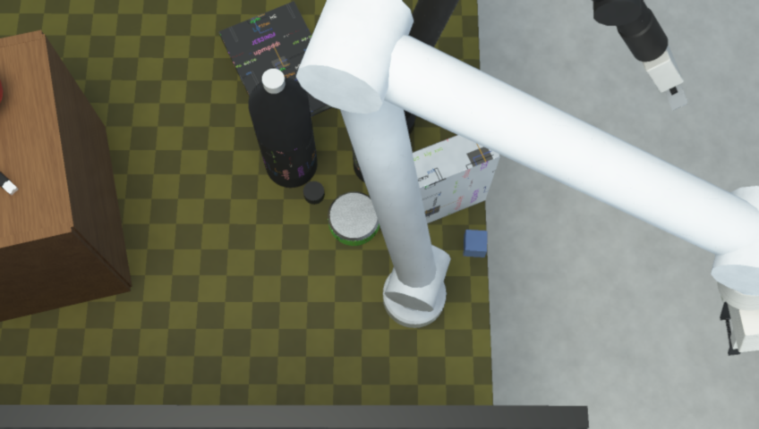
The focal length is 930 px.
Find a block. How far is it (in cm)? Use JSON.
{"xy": [475, 243], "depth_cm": 149.0}
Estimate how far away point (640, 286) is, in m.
2.178
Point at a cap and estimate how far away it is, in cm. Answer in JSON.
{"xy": [313, 192], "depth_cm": 153.3}
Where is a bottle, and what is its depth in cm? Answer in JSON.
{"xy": [284, 129], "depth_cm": 133.4}
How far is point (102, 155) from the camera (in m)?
1.504
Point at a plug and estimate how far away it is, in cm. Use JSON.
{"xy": [7, 184], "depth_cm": 120.7}
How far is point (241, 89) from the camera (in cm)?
161.4
